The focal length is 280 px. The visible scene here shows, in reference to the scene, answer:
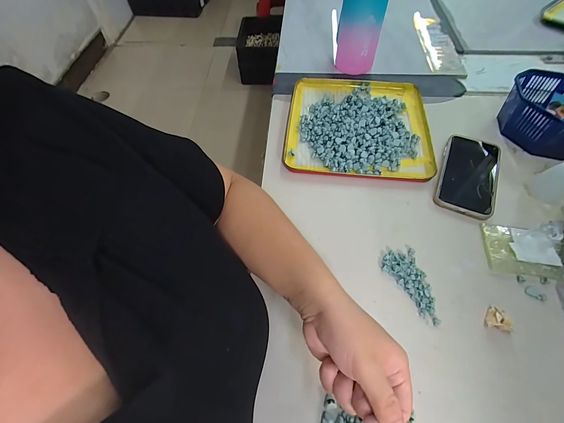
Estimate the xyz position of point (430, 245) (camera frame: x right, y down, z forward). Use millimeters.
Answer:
(201, 46, 384)

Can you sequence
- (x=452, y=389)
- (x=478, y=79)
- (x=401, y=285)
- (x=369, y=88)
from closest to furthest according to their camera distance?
(x=452, y=389) → (x=401, y=285) → (x=369, y=88) → (x=478, y=79)

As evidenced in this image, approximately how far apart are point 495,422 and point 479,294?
128mm

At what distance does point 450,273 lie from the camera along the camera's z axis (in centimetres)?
35.7

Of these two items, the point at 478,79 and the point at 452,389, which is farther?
the point at 478,79

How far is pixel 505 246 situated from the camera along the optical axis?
37.4 cm

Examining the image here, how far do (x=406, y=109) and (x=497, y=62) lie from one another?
30.2cm

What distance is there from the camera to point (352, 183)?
0.445 meters

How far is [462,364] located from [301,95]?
491 millimetres

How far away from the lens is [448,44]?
2.127 ft

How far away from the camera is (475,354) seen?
31.3 cm

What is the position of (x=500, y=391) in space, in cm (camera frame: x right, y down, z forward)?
(22.8, 18.8, 29.5)

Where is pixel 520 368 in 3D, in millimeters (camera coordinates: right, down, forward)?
(258, 169, 305)

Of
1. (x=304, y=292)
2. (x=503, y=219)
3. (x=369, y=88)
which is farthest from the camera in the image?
(x=369, y=88)

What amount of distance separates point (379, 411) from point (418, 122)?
46.9cm

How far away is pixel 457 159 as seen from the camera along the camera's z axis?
0.458 m

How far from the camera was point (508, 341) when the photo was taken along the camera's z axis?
12.49 inches

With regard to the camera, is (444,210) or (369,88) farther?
(369,88)

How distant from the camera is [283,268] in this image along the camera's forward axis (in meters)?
0.291

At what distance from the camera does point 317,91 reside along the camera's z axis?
57.9 cm

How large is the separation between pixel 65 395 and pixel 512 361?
0.403 meters

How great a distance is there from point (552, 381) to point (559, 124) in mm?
358

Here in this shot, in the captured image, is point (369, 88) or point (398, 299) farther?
point (369, 88)
